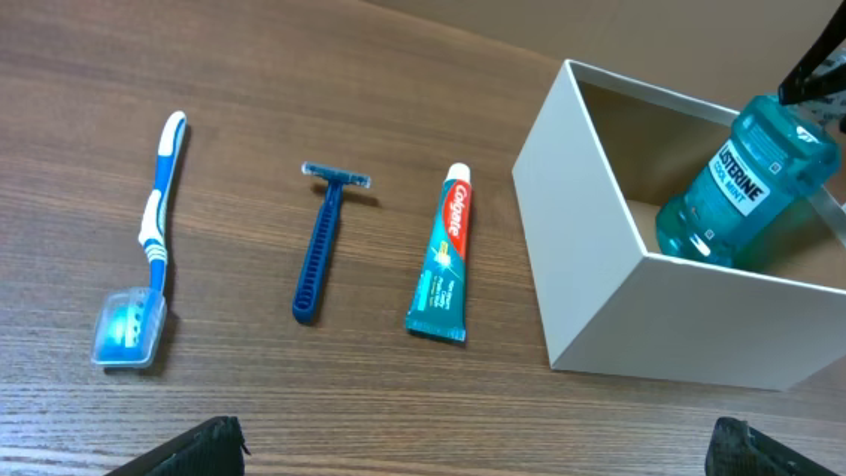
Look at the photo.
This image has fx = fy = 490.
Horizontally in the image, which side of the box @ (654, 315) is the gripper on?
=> left
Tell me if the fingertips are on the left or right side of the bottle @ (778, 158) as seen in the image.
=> left
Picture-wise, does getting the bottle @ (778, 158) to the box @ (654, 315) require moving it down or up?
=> down
